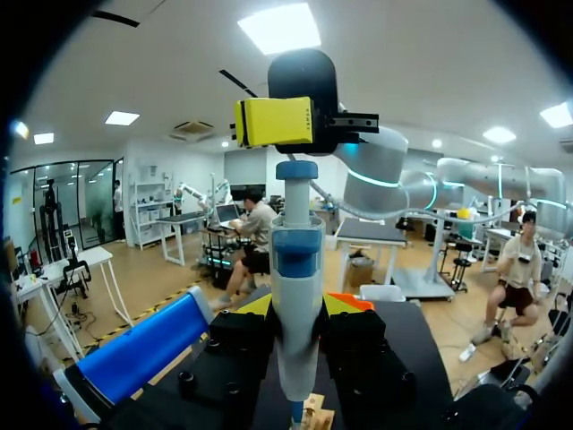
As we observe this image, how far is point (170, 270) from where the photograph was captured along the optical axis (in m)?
2.46

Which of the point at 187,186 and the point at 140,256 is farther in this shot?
the point at 140,256

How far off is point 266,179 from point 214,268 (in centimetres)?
386.0

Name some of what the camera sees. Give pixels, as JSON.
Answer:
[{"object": "pipette", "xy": [296, 256]}]

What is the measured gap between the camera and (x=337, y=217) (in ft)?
14.04

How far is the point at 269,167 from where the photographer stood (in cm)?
557.1

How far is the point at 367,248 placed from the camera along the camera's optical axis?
3.68 meters

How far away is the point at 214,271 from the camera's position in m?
2.34

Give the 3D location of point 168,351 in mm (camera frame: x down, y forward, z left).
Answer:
(175, 172, 173)

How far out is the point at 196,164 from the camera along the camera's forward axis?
16.346ft

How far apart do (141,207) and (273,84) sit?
15.848 ft

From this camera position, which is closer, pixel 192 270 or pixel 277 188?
pixel 192 270

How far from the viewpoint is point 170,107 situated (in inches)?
86.02

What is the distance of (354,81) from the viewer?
183.6 cm

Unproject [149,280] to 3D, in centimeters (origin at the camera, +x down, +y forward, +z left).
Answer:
(81.0, 203.6, 206.4)

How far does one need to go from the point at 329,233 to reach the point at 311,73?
3945mm

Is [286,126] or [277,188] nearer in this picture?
[286,126]

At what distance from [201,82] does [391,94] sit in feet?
8.46
